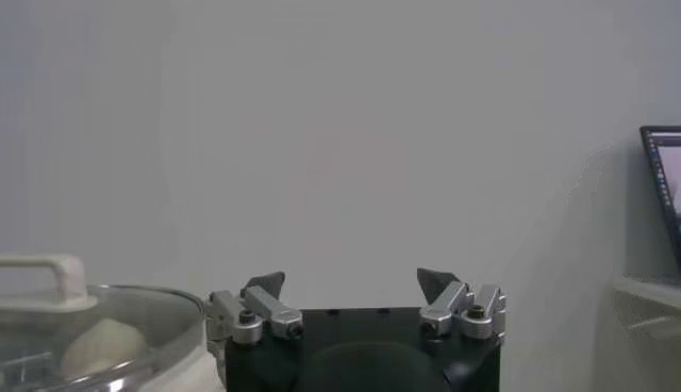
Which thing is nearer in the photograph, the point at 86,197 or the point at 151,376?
the point at 151,376

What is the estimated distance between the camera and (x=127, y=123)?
627 mm

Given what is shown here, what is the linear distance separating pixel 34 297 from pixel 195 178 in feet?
0.91

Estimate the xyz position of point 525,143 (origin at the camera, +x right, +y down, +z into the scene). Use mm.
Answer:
(313, -101, 598)

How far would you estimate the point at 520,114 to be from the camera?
59.8 centimetres

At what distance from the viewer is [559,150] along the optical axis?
59.5cm

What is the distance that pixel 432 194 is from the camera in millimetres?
603

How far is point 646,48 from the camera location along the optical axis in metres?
0.59

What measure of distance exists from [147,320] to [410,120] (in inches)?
19.20

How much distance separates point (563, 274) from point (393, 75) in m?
0.45

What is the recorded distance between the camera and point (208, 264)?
24.38 inches

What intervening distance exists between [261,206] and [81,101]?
1.255ft

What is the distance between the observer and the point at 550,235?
1.950 feet

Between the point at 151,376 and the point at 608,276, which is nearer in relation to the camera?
the point at 151,376

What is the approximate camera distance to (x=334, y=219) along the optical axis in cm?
61.0

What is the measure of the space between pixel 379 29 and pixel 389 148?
20.8 cm

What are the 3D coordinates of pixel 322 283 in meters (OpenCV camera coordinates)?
(-0.035, 0.141, 0.610)

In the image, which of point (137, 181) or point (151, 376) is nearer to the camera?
point (151, 376)

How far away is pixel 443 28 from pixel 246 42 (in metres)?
0.34

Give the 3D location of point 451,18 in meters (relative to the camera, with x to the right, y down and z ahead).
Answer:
(0.187, -0.316, 0.599)

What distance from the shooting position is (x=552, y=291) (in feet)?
1.95
